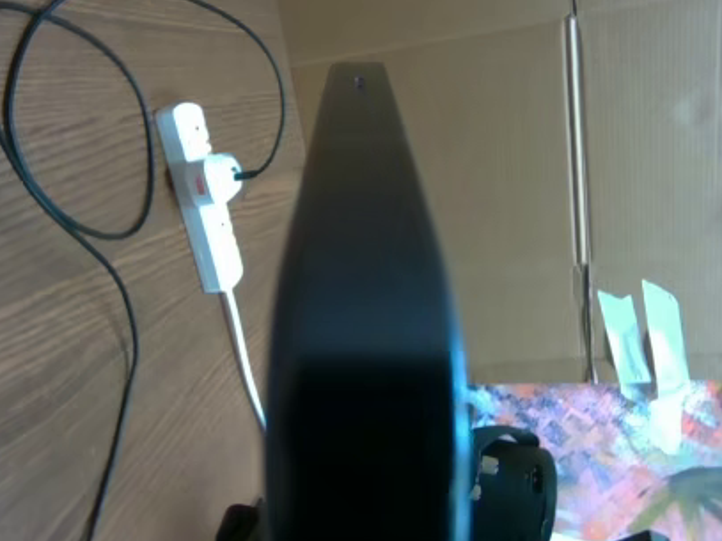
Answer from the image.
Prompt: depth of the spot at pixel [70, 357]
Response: Approximately 46.2 centimeters.

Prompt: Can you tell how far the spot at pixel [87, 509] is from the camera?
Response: Approximately 46.7 centimeters.

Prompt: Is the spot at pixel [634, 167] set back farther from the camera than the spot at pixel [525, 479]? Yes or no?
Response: Yes.

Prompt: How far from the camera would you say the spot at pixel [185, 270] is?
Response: Approximately 62.4 centimeters.

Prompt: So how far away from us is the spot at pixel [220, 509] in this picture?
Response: Approximately 65.2 centimeters.

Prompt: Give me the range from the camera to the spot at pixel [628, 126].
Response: Approximately 86.0 centimeters.

